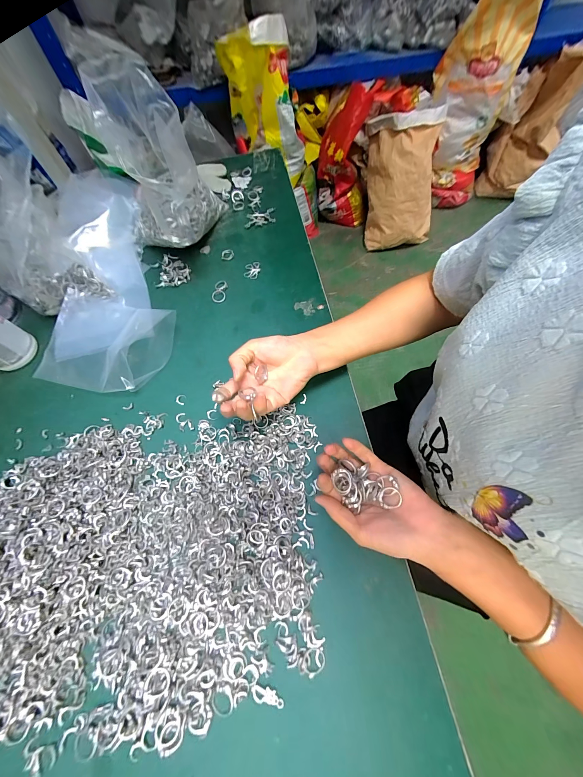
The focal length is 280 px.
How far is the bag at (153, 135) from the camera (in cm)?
43.8
